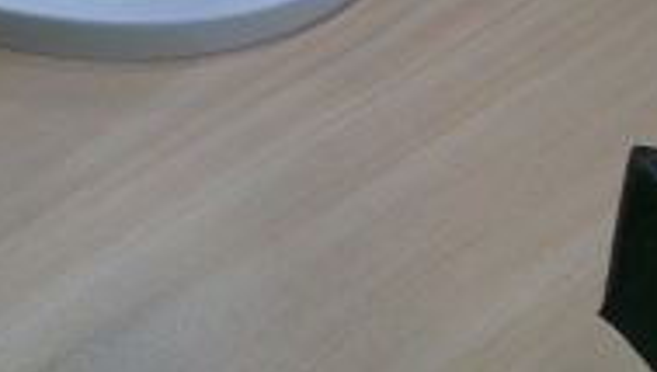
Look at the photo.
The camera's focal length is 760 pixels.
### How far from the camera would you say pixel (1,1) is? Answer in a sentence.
The camera's distance to pixel (1,1) comes out to 16.0 centimetres.

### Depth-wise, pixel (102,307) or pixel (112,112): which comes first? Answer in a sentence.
Out of pixel (102,307) and pixel (112,112), closest to the camera is pixel (102,307).

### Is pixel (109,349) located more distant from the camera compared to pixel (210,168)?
no

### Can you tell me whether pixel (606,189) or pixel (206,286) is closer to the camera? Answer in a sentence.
In this photo, of pixel (606,189) and pixel (206,286), the one closer to the camera is pixel (206,286).

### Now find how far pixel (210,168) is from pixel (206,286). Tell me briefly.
Straight-line distance, pixel (206,286) to pixel (210,168): 2.9 centimetres.

